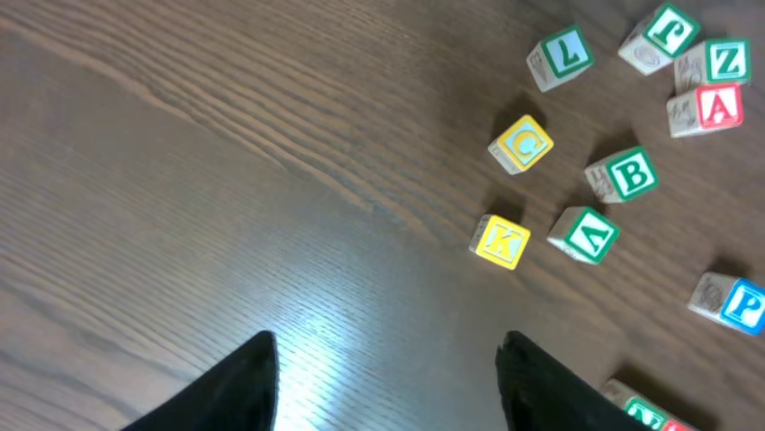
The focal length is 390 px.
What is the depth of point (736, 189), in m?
0.29
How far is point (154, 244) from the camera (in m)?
0.31
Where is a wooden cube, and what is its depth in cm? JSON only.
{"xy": [623, 177], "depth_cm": 26.9}
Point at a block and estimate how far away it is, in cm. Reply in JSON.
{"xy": [558, 59], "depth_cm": 26.9}
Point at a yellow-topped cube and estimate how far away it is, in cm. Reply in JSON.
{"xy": [500, 238], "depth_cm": 27.2}
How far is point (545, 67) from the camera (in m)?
0.28
